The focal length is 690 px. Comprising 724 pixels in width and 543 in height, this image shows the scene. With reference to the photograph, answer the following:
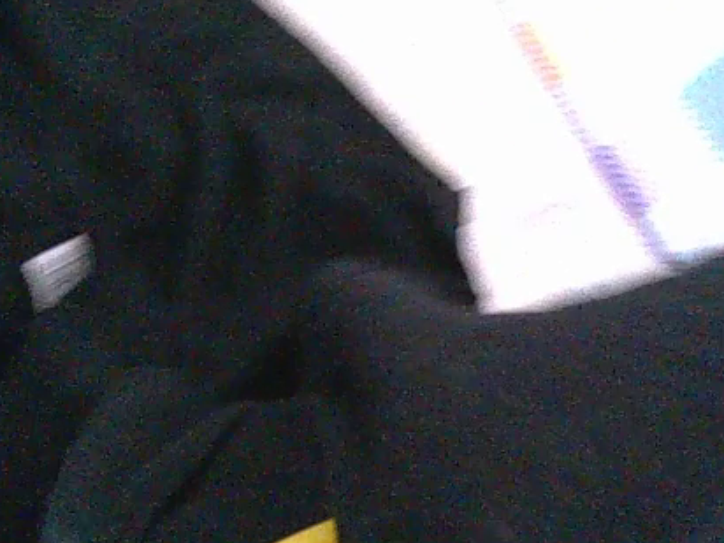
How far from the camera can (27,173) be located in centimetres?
25.4

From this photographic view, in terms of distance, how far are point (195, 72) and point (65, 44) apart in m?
0.083

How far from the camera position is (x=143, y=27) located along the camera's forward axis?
0.367m

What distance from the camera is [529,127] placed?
2.081 ft

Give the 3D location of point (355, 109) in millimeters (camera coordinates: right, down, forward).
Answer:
(-4, -106, 457)

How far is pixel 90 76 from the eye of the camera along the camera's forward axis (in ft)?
0.979

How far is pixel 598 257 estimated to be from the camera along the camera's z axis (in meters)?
0.581

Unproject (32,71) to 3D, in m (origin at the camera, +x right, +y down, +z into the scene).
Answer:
(-0.136, -0.083, 0.289)

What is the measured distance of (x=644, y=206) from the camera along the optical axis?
0.730 m

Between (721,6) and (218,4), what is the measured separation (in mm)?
498

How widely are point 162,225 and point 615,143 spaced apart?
583 millimetres

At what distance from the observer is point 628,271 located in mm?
602

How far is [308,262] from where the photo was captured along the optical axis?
352 mm

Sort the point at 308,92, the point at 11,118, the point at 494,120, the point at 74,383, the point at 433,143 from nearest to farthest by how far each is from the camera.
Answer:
the point at 74,383 < the point at 11,118 < the point at 308,92 < the point at 433,143 < the point at 494,120

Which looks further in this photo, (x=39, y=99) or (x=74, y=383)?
(x=39, y=99)

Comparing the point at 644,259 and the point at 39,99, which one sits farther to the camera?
the point at 644,259

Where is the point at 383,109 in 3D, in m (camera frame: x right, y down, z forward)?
(0.016, -0.116, 0.499)

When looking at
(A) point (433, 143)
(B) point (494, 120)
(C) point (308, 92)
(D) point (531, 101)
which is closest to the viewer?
(C) point (308, 92)

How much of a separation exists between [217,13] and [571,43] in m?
0.476

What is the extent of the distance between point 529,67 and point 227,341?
53.7 centimetres

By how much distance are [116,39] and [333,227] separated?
138mm

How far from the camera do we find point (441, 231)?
1.349 ft

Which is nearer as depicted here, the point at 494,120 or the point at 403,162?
the point at 403,162
